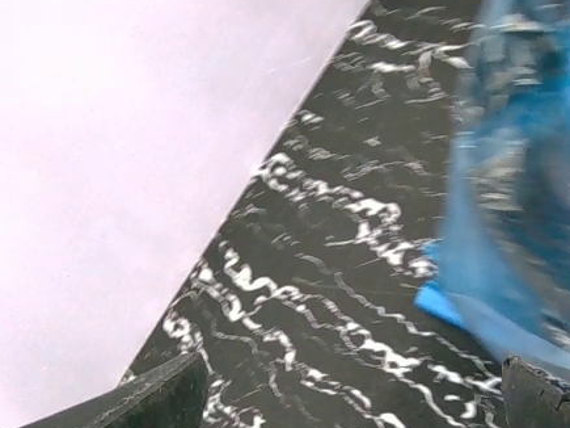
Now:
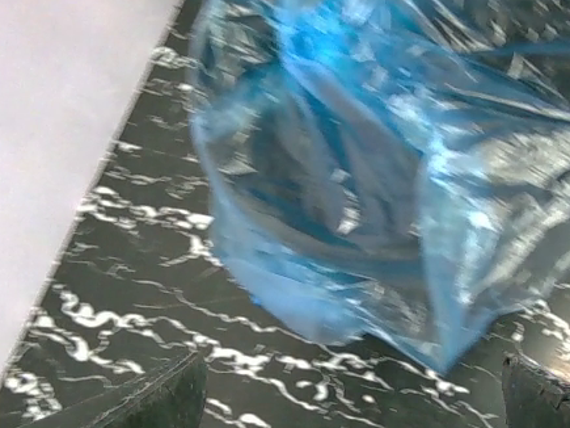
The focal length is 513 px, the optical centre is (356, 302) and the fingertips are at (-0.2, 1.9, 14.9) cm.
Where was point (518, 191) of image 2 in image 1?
out of view
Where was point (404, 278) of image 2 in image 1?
out of view
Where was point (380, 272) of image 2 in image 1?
out of view
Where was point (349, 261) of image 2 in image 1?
out of view
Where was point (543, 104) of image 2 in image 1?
out of view
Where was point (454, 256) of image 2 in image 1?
out of view
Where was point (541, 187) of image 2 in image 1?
out of view
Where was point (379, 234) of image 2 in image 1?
out of view
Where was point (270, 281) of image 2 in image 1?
[501, 325]
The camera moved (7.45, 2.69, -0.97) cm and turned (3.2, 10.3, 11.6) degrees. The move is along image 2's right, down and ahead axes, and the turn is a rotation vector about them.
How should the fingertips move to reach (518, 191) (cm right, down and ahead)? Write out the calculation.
Match in image 1: out of view, so can't triangulate
Depth by eye ≈ 19.8 cm
Right of the camera = (x - centre x) · depth / focal length = (518 - 356) · 19.8 / 513 = 6.3 cm
Down from the camera = (y - centre y) · depth / focal length = (191 - 302) · 19.8 / 513 = -4.3 cm
From the fingertips = (right, down, depth) - fingertips = (6.3, -4.3, 19.8) - (-0.2, 1.9, 14.9) = (6.5, -6.2, 4.9) cm
If I closed now, would that point be between the fingertips? no
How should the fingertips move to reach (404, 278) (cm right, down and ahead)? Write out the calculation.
Match in image 1: out of view, so can't triangulate
Depth by eye ≈ 21.8 cm
Right of the camera = (x - centre x) · depth / focal length = (404 - 356) · 21.8 / 513 = 2.0 cm
Down from the camera = (y - centre y) · depth / focal length = (278 - 302) · 21.8 / 513 = -1.0 cm
From the fingertips = (right, down, depth) - fingertips = (2.0, -1.0, 21.8) - (-0.2, 1.9, 14.9) = (2.2, -2.9, 6.9) cm
If I closed now, would that point be between the fingertips? no
